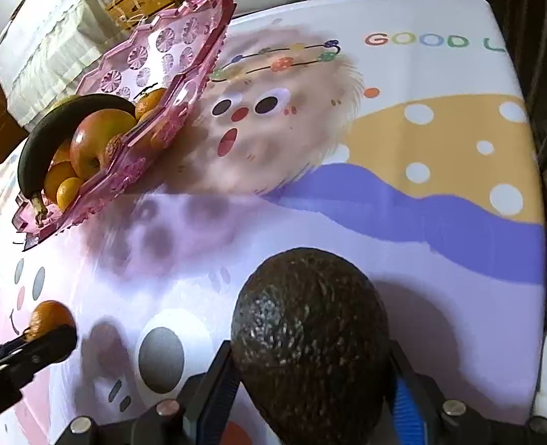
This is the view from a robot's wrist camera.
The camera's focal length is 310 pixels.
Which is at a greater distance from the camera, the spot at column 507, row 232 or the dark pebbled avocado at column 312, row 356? Of the spot at column 507, row 232 and the dark pebbled avocado at column 312, row 356, the camera is farther from the spot at column 507, row 232.
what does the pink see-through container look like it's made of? It looks like clear pink plastic or glass.
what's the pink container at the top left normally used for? holding or serving food
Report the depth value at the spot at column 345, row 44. Along the camera's viewing axis, the spot at column 345, row 44 is 0.221 m out.
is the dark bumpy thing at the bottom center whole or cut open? It looks whole, with no cut visible.
